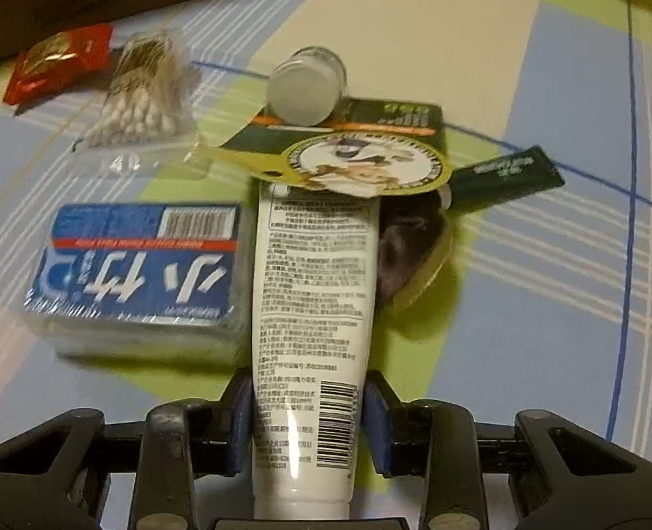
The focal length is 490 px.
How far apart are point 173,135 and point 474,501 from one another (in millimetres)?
211

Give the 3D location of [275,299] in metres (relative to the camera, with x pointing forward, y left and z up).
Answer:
(0.142, 0.014, -0.010)

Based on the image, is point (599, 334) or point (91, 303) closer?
point (91, 303)

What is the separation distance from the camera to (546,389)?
6.90 inches

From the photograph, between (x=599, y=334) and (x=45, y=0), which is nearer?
(x=599, y=334)

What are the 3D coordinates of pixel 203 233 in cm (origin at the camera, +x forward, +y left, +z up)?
(17.3, 4.3, 1.1)

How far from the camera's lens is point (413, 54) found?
27.3 cm

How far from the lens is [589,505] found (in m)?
0.057

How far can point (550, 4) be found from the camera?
12.32 inches

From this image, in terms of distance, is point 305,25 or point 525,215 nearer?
point 525,215

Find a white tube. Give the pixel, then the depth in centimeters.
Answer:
[309, 335], 13.5 centimeters

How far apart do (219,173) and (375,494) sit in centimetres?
15.4

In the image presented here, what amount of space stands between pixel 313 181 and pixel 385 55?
147mm

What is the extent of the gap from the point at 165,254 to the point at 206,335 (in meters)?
0.033

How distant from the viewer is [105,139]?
0.225 metres

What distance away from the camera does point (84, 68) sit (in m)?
0.251

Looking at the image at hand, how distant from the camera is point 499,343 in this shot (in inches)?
7.29

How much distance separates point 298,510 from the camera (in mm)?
121
